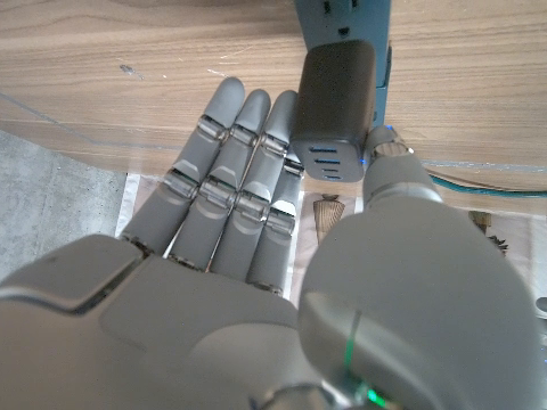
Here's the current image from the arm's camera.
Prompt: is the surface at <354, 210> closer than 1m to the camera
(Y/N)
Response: Y

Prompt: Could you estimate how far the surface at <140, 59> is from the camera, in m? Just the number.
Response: 0.234

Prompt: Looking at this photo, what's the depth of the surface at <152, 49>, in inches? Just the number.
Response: 8.6

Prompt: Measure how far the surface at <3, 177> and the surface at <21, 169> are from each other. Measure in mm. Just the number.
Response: 40

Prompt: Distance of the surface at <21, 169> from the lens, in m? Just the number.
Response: 0.543

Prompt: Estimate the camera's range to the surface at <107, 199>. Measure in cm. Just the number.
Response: 80.5

